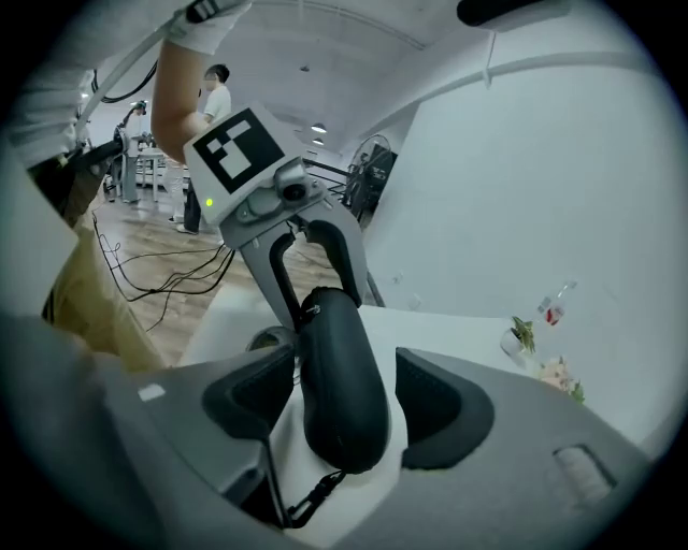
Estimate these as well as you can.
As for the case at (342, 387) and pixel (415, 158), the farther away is pixel (415, 158).
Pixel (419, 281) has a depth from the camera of 1044 millimetres.
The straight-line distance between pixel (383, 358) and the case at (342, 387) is 130 millimetres.
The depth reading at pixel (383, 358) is 183 millimetres.
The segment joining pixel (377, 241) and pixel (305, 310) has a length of 1710 millimetres.
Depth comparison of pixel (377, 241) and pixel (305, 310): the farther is pixel (377, 241).
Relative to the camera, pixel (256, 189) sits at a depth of 119 millimetres.
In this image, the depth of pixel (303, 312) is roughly 141 millimetres.
